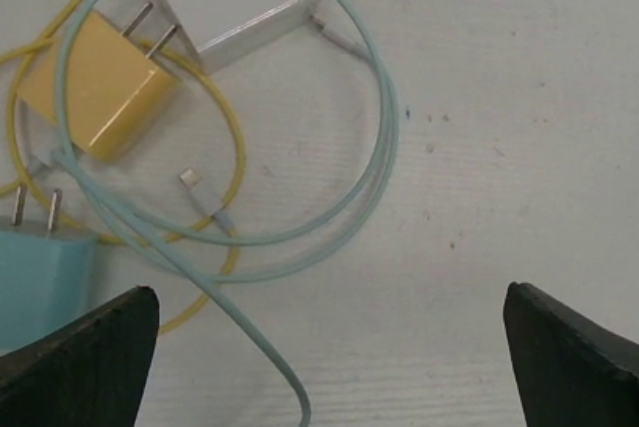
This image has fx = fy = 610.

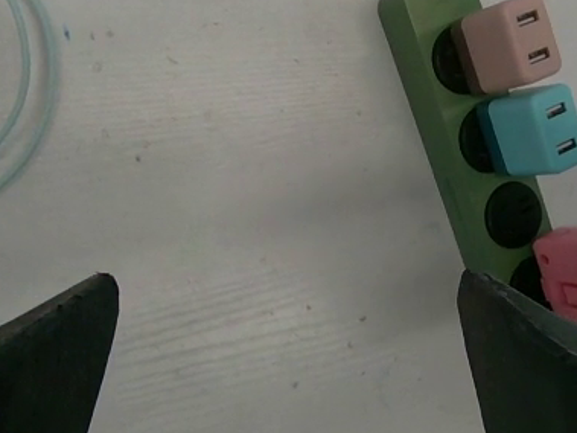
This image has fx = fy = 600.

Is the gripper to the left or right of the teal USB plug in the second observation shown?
Left.
